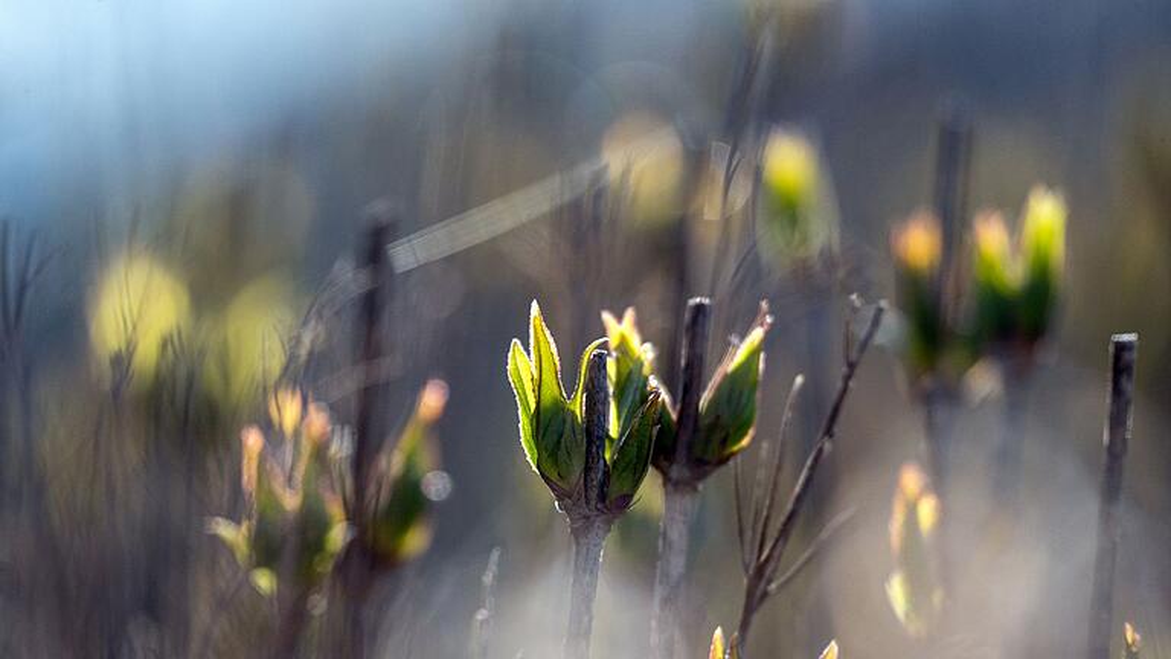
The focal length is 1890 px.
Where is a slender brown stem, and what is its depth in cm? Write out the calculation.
Location: (799, 498)
Endpoints: (735, 647), (882, 302)
Size in the image = √((882 - 735)² + (647 - 302)²) = 375 px
Real size ≈ 4.7 cm
Distance from the camera = focal length · real size / size in the image = 1890 · 4.7 / 375 = 23.7 cm
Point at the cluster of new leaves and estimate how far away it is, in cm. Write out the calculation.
Location: (319, 487)
Endpoints: (218, 536), (435, 450)
Size in the image = √((435 - 218)² + (536 - 450)²) = 233 px
Real size ≈ 3.5 cm
Distance from the camera = focal length · real size / size in the image = 1890 · 3.5 / 233 = 28.4 cm
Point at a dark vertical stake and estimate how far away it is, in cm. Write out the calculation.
Location: (368, 411)
Endpoints: (352, 655), (380, 209)
Size in the image = √((380 - 352)² + (655 - 209)²) = 447 px
Real size ≈ 7.4 cm
Distance from the camera = focal length · real size / size in the image = 1890 · 7.4 / 447 = 31.3 cm
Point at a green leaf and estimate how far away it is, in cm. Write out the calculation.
Location: (552, 414)
Endpoints: (534, 301), (566, 493)
Size in the image = √((566 - 534)² + (493 - 301)²) = 195 px
Real size ≈ 2.3 cm
Distance from the camera = focal length · real size / size in the image = 1890 · 2.3 / 195 = 22.3 cm
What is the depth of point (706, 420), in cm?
23.1
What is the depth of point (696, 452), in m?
0.231
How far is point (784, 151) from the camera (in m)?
0.383
